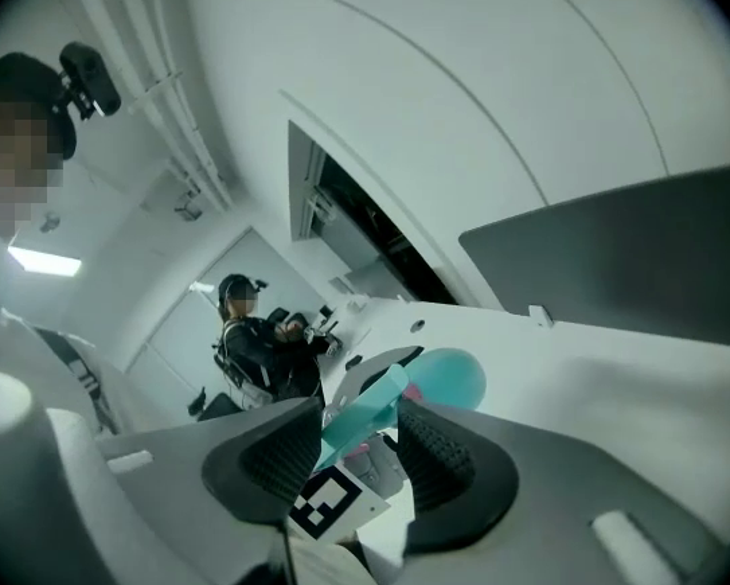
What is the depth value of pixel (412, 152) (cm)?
Looks like 54 cm.

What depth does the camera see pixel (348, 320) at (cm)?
It's about 140 cm away.

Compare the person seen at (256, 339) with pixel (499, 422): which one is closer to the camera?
Pixel (499, 422) sits closer.

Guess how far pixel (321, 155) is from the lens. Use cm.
I'd say 107 cm.

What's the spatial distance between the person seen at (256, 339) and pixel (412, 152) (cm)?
Around 102 cm.

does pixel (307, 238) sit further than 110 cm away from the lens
Yes

